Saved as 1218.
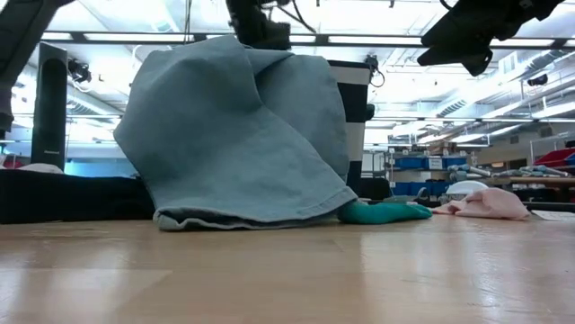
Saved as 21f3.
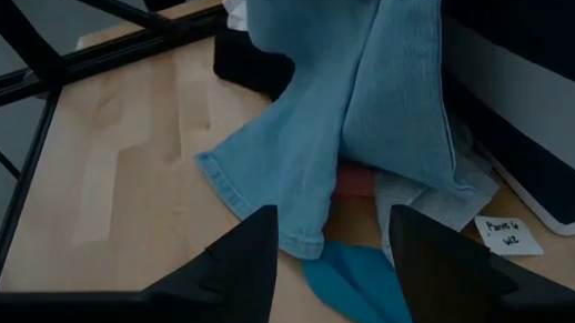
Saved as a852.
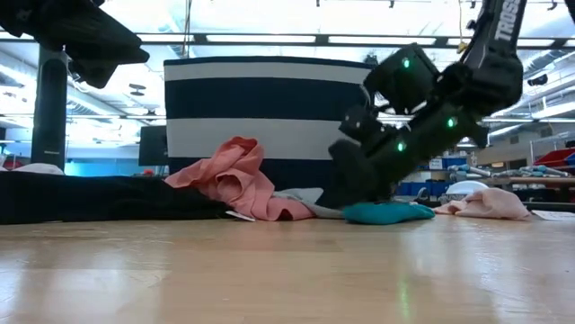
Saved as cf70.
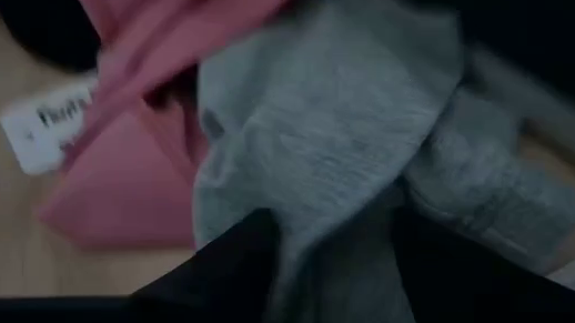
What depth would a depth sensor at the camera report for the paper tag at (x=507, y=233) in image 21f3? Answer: That's 0.300 m.
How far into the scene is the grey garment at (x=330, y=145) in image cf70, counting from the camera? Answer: That's 0.109 m.
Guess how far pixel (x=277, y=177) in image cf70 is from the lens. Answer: Roughly 0.108 m.
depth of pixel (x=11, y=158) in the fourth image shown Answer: It's roughly 0.166 m from the lens.
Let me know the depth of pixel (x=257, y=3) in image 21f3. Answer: It's about 0.311 m away.
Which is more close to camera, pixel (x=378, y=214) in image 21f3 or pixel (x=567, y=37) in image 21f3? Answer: It looks like pixel (x=567, y=37) in image 21f3 is nearer.
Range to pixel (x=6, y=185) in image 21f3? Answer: 0.491 m, roughly.
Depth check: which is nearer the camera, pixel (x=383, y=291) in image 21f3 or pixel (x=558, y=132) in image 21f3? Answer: Pixel (x=558, y=132) in image 21f3 is the nearer one.
